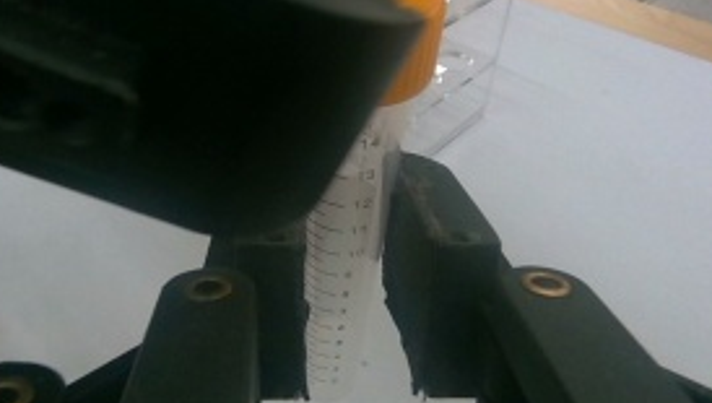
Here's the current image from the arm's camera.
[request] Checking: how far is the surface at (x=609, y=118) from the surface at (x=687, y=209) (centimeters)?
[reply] Roughly 6.5 centimeters.
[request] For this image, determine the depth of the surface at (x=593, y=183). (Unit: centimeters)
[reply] About 26.2 centimeters.
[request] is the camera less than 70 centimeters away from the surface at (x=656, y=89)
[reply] yes
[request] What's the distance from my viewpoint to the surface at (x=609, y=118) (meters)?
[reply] Its depth is about 0.299 meters.
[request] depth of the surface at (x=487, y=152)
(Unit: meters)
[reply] 0.274 meters or so.
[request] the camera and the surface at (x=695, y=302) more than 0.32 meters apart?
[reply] no
